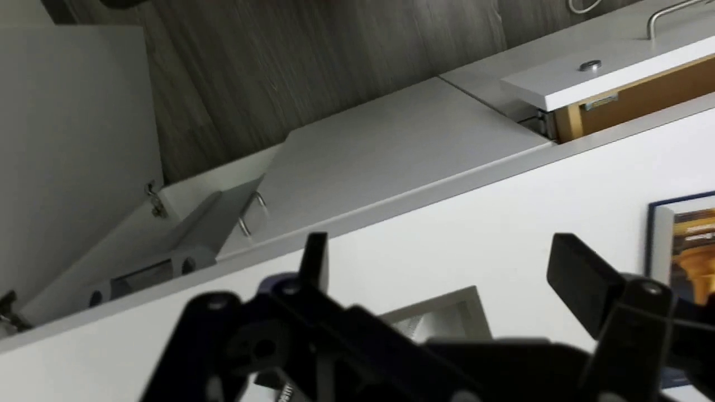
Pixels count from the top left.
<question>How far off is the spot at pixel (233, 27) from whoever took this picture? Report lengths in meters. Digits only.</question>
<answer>1.226</answer>
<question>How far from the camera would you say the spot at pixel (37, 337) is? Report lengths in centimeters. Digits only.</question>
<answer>54.2</answer>
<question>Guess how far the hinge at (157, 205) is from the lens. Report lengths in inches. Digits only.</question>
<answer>49.2</answer>
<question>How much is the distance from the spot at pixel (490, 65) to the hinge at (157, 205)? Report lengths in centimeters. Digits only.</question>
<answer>103.1</answer>
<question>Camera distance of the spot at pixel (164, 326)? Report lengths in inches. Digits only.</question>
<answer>20.3</answer>
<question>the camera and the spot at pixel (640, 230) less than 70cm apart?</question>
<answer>Yes.</answer>
